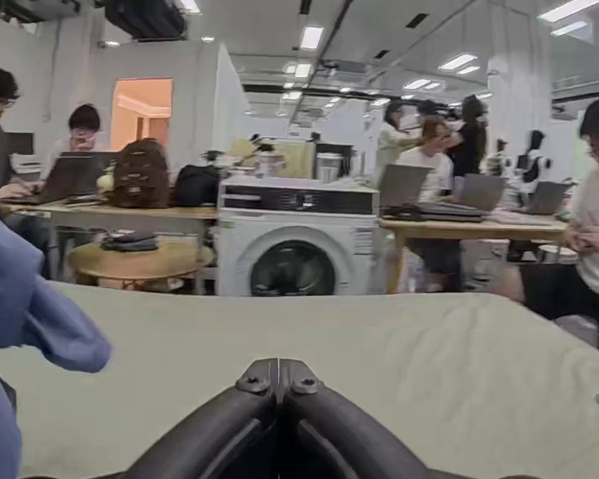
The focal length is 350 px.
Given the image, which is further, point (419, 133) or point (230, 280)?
point (419, 133)

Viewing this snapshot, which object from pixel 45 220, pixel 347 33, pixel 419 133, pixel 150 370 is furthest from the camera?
pixel 347 33

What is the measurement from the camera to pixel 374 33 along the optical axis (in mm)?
7467

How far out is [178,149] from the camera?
581.8 centimetres

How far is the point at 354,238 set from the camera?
1311 mm

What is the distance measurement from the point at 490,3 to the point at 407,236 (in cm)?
670.6

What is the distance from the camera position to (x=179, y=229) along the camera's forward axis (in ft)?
4.559

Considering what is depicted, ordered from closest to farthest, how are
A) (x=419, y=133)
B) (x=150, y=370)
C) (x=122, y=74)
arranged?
(x=150, y=370) → (x=419, y=133) → (x=122, y=74)

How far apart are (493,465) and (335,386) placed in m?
0.277

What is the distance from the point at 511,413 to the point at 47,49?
22.855 ft

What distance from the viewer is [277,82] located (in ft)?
24.243

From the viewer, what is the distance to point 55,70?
449.4 cm

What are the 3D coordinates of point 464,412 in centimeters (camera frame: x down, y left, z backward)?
(27.1, -25.8, -47.0)

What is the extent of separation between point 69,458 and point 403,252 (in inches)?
51.13

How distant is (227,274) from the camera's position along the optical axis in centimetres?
130.8

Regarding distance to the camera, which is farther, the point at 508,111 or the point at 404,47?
the point at 404,47

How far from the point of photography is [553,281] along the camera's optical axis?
116.8 centimetres

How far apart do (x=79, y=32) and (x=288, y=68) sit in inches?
179.32

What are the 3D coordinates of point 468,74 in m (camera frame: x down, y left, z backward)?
(-3.548, -3.803, -6.612)

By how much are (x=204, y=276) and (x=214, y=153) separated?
1.280 metres

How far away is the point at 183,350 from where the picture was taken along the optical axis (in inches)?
24.43

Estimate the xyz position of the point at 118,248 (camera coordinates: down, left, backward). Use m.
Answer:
(0.061, 0.984, -1.741)

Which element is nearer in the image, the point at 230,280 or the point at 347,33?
the point at 230,280
